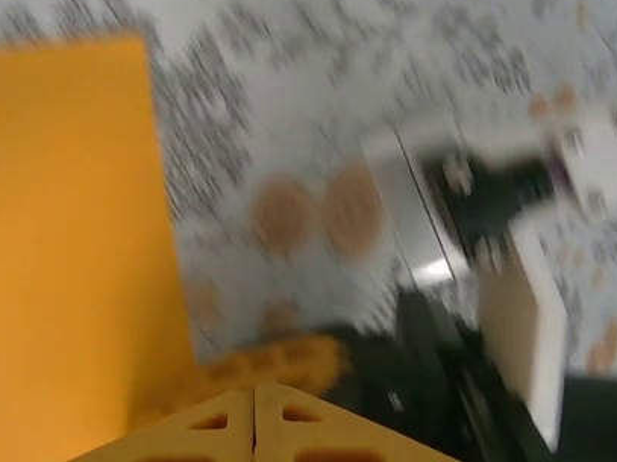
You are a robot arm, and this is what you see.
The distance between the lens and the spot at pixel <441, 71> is 27.7 centimeters.
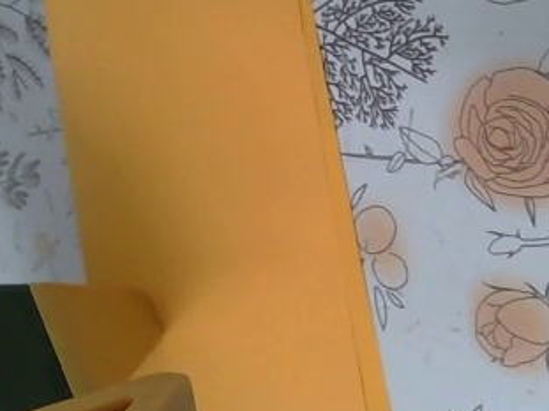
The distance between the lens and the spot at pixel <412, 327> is 15.8 centimeters.
